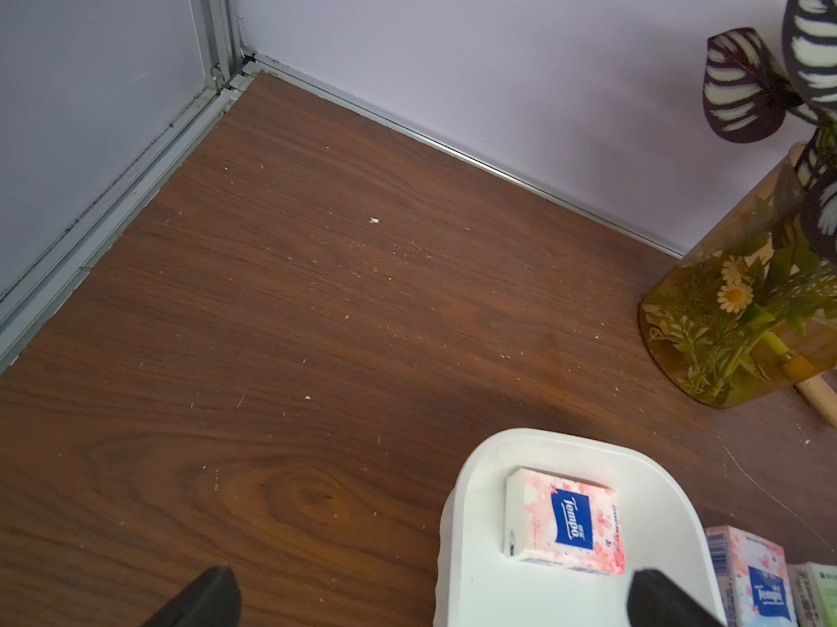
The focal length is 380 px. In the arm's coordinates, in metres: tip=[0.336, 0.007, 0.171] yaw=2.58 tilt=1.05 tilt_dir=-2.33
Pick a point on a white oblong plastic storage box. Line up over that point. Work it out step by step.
White oblong plastic storage box: pixel (518, 615)
Spot straight below the gripper: (355, 595)
Error right in the picture ~ 0.103 m
Error up in the picture ~ -0.010 m
Picture right, in the arm's axes = (cos(yaw), sin(yaw)) = (cos(2.58), sin(2.58)) = (-0.846, 0.533)
Picture up, in the arm's axes = (-sin(yaw), cos(yaw)) = (-0.533, -0.846)
Move = error right * picture right + error up * picture up = 0.103 * (-0.846, 0.533) + (-0.010) * (-0.533, -0.846) = (-0.082, 0.063) m
Target = tip + move = (0.336, 0.007) + (-0.082, 0.063) = (0.254, 0.070) m
Distance to move = sqrt((-0.082)**2 + 0.063**2) = 0.103 m
Already lined up (within 0.02 m)? 0.103 >= 0.02, so no
